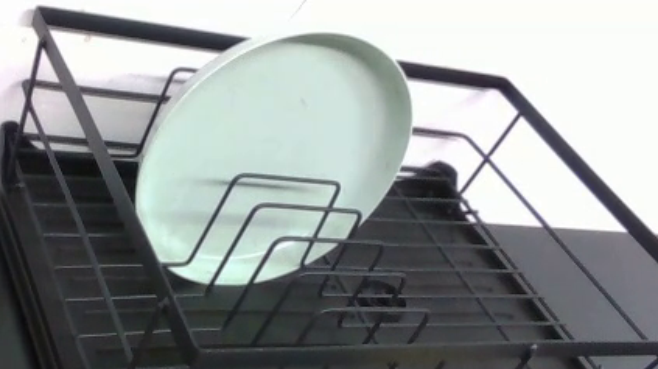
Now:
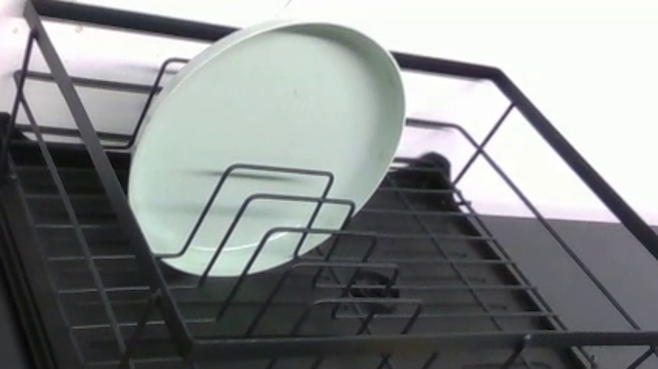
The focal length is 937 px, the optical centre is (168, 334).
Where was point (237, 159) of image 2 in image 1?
[244, 168]
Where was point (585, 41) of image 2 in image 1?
[592, 51]
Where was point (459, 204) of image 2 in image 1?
[466, 213]
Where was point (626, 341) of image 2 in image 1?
[632, 351]
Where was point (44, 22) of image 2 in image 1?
[52, 32]
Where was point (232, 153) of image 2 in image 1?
[239, 162]
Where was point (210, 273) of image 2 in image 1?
[217, 281]
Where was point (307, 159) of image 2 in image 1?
[313, 168]
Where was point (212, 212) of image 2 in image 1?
[219, 221]
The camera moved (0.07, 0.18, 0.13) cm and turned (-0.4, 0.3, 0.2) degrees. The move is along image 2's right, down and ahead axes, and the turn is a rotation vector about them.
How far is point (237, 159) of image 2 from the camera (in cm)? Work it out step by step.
Same point in image 1: (244, 168)
Lens distortion: small
With the camera's turn undone = (244, 168) rotated by (0.4, -0.3, -0.2) degrees = (239, 161)
Parallax in x = 239 - 237 = 2 px, too small to triangulate
Depth ~ 62.8 cm
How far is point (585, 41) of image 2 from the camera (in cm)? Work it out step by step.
Same point in image 1: (592, 51)
Lens distortion: small
With the camera's turn undone = (592, 51) rotated by (0.4, -0.3, -0.2) degrees = (586, 43)
Parallax in y = 43 - 41 = 2 px, too small to triangulate
Depth ~ 83.1 cm
